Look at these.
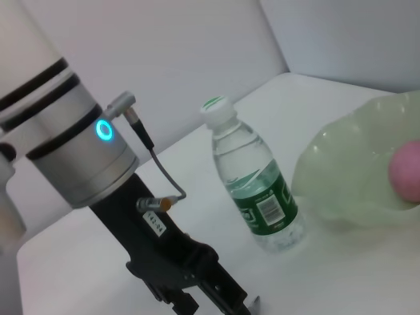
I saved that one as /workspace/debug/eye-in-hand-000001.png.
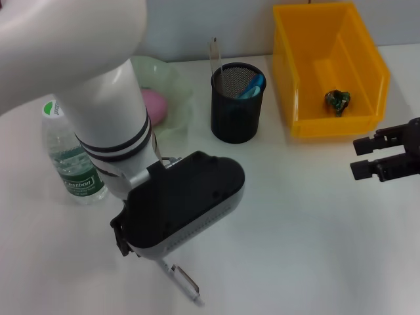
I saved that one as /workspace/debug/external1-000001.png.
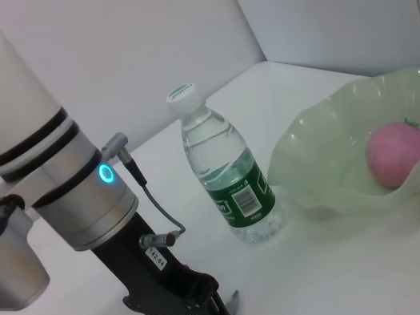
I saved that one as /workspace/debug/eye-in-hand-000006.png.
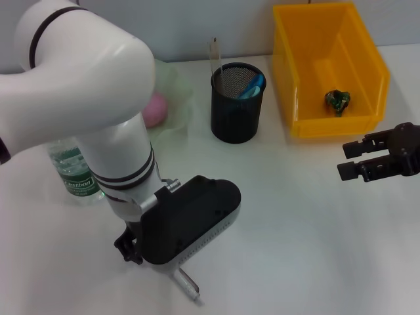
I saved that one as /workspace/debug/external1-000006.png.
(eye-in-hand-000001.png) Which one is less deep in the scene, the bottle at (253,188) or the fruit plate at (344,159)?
The bottle is nearer.
